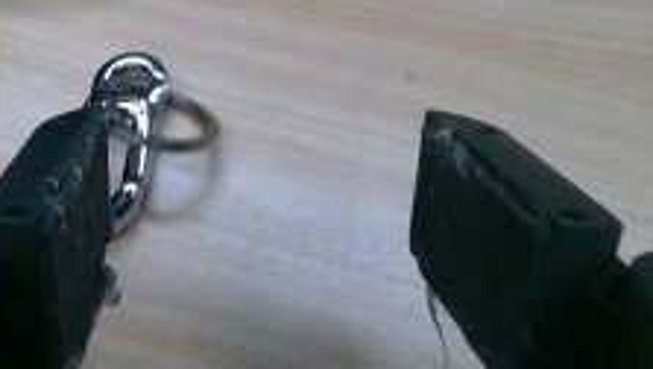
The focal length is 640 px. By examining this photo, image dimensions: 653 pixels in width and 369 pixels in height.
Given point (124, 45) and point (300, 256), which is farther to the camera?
point (124, 45)

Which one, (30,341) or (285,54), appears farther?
(285,54)

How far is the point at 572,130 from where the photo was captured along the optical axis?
0.16 metres

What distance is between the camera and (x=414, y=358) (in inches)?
5.14

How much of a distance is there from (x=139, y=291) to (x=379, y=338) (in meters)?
0.05

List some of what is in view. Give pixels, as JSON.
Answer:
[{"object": "key ring", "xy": [133, 136]}]

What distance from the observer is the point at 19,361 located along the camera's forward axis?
71 millimetres

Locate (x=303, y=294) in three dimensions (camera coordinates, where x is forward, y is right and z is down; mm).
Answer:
(133, -5, 22)

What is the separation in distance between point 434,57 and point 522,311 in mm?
101

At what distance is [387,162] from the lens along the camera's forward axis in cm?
15.1

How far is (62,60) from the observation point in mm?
154

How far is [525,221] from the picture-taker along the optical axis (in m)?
0.08

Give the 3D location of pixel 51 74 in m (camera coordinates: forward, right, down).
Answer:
(0.151, -0.069, -0.028)

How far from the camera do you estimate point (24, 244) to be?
0.216ft

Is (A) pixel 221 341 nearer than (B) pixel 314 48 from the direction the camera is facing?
Yes

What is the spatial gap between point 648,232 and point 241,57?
0.10 metres

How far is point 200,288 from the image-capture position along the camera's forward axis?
0.13 m
